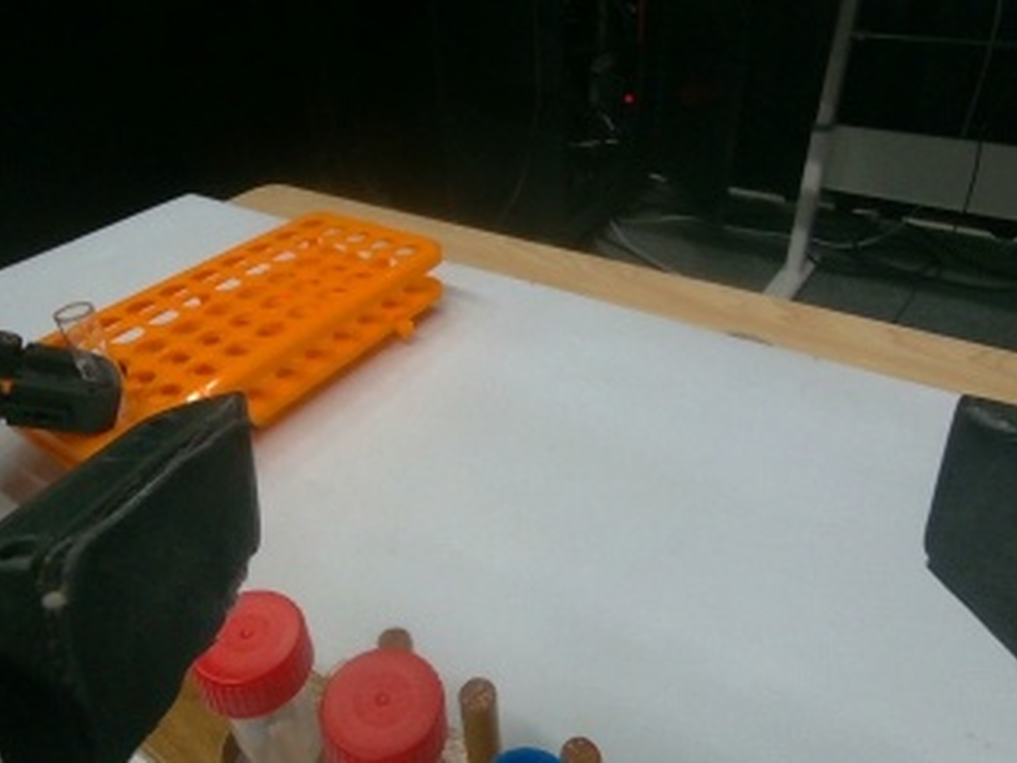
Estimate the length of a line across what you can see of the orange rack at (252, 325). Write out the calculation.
Physical span ≈ 24.2 cm
Edges: (34, 437), (436, 248)
Span in the image = √((436 − 34)² + (437 − 248)²) = 444 px
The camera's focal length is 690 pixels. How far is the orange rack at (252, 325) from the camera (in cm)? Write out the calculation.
Depth = focal length × physical span ÷ span in the image = 690 × 24.2 ÷ 444 = 37.6 cm
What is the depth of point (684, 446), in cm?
35.5
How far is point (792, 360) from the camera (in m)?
0.41
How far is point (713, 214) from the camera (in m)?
1.74
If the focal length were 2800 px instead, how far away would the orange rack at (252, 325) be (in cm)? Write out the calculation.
Depth = focal length × physical span ÷ span in the image = 2800 × 24.2 ÷ 444 = 152.6 cm
